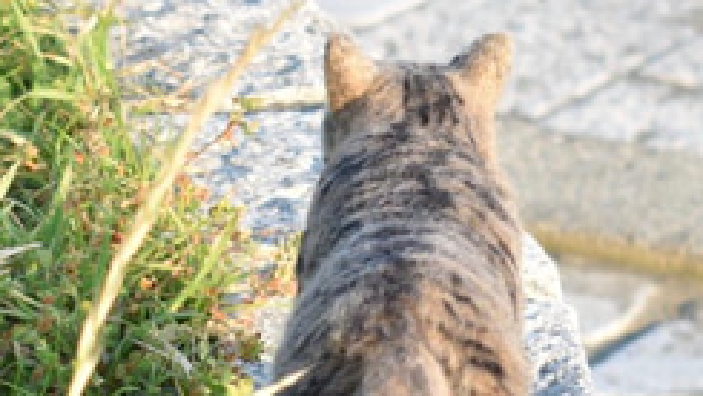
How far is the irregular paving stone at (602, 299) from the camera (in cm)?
521.1
